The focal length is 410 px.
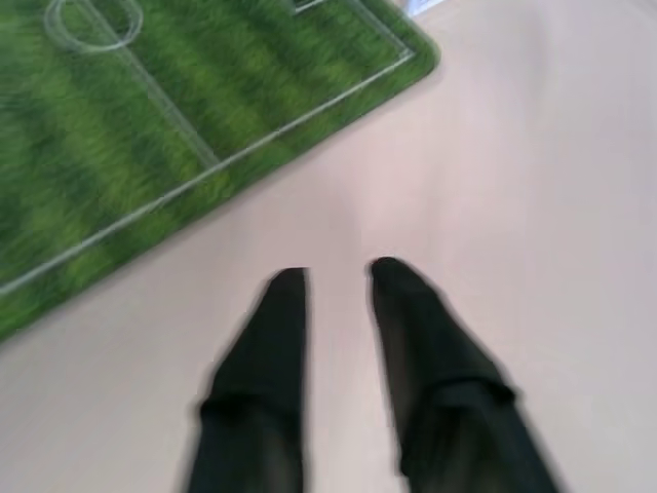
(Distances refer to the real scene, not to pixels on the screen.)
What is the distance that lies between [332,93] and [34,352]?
0.151 m

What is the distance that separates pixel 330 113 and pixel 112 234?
0.331 feet

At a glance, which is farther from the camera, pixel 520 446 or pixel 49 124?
pixel 49 124

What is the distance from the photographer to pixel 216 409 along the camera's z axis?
0.060 metres

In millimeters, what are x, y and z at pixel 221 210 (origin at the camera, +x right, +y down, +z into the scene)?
(-38, -13, 152)

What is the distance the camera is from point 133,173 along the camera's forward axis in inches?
6.02

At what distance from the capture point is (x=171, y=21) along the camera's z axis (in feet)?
0.606

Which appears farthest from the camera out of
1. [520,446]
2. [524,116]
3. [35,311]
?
[524,116]

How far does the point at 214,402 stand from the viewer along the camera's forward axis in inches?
2.38

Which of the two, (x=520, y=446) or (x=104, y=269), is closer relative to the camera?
(x=520, y=446)

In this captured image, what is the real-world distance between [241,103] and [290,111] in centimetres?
2.1

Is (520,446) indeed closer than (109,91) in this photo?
Yes

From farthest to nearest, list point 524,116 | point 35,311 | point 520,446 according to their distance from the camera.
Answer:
point 524,116
point 35,311
point 520,446

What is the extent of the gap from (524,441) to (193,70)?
181mm

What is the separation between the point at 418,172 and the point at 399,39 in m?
0.077

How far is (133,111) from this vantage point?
6.45 inches

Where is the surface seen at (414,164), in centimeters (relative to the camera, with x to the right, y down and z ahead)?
(3.9, -3.5, 17.3)

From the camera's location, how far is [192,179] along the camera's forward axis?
155 millimetres

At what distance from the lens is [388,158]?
0.173m

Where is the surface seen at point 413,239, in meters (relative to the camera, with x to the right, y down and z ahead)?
(0.035, -0.002, 0.158)

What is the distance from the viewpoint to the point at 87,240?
141 millimetres

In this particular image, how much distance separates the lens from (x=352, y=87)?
0.606ft

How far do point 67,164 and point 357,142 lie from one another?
0.374 feet
